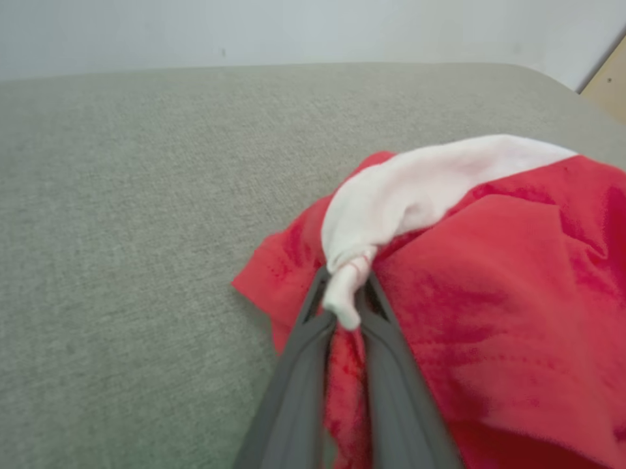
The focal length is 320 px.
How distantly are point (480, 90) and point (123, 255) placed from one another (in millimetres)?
360

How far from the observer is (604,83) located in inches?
41.12

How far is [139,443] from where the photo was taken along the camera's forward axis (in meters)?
0.09

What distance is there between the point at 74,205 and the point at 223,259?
0.221 feet

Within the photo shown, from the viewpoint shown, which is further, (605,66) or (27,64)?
(605,66)

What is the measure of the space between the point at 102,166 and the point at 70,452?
11.8 cm

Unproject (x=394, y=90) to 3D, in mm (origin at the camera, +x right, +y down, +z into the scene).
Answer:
(72, -128, 280)

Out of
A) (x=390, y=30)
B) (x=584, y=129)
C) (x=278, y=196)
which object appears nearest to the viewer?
(x=278, y=196)

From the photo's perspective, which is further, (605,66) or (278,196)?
(605,66)

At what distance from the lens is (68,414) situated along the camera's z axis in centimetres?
9.5

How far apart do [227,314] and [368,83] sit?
0.25m

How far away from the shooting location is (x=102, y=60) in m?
0.43

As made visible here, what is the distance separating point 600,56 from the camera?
1024 mm

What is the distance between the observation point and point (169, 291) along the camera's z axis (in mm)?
122

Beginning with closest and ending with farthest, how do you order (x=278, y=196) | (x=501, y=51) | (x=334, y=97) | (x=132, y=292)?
(x=132, y=292)
(x=278, y=196)
(x=334, y=97)
(x=501, y=51)

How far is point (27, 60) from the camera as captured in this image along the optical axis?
1.280 ft

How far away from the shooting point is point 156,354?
109 millimetres

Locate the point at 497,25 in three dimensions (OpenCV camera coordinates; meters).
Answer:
(0.421, -0.481, 0.691)

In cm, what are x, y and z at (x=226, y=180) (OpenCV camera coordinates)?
(-4.3, -2.7, 16.3)

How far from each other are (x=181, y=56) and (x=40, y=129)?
0.36 m

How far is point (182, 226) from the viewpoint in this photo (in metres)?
0.14

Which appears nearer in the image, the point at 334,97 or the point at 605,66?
the point at 334,97

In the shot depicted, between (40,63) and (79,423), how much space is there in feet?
1.59
